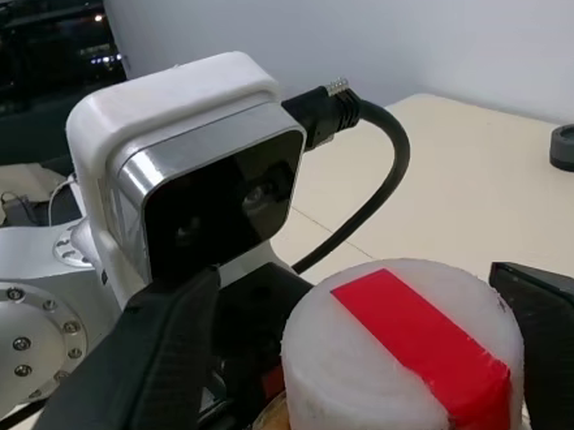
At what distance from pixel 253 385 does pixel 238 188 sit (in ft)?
0.17

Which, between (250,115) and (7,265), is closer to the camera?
(250,115)

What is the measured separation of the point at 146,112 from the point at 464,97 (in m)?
0.78

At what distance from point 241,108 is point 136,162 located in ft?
0.09

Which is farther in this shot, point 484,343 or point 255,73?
point 255,73

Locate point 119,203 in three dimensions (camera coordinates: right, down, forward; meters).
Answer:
(-0.038, -0.002, 0.116)

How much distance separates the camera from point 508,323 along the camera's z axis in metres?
0.08

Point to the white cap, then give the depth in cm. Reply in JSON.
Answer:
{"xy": [405, 366], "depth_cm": 7.6}

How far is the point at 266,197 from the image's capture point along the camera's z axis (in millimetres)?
134

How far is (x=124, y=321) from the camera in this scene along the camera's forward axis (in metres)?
0.07

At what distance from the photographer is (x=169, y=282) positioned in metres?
0.09

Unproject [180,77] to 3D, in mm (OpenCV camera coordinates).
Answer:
(-25, -32, 123)

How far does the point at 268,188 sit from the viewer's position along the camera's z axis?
0.13m

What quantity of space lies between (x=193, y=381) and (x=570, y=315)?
0.186 ft

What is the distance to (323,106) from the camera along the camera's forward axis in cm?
14.7

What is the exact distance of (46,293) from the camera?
0.627 ft

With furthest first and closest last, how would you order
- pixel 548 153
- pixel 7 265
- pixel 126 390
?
1. pixel 548 153
2. pixel 7 265
3. pixel 126 390

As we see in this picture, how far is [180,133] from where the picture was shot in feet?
0.38
